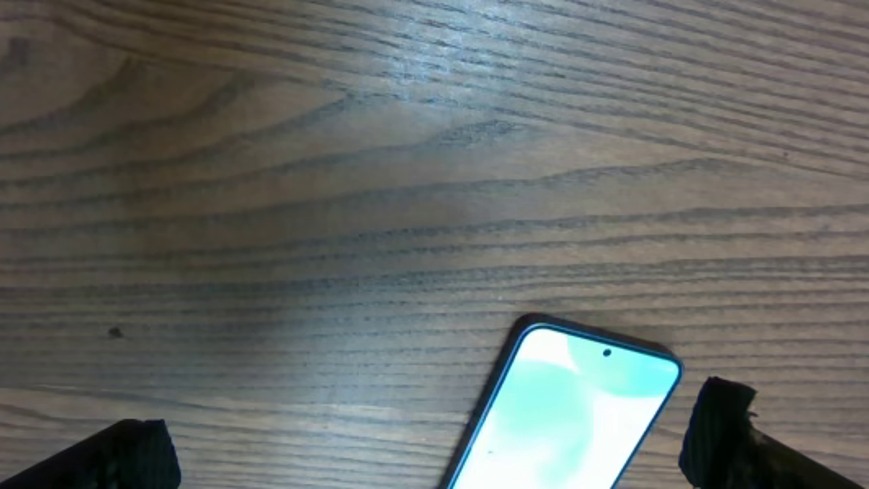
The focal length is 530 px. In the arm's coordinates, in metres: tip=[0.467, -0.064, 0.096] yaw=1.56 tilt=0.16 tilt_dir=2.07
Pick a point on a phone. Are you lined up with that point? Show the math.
Phone: pixel (582, 382)
Going straight down, the gripper lands at: (369, 253)
Offset right in the picture ~ 0.084 m
Offset up in the picture ~ -0.056 m
Picture right, in the arm's axes = (cos(yaw), sin(yaw)) = (cos(1.56), sin(1.56)) = (0.011, 1.000)
Picture up, in the arm's axes = (-sin(yaw), cos(yaw)) = (-1.000, 0.011)
Move = offset right * picture right + offset up * picture up = 0.084 * (0.011, 1.000) + (-0.056) * (-1.000, 0.011) = (0.057, 0.083) m
New position = tip + move = (0.467, -0.064) + (0.057, 0.083) = (0.524, 0.019) m
Distance to move = sqrt(0.057**2 + 0.083**2) = 0.101 m
Lined up (within 0.02 m)? 0.101 >= 0.02, so no
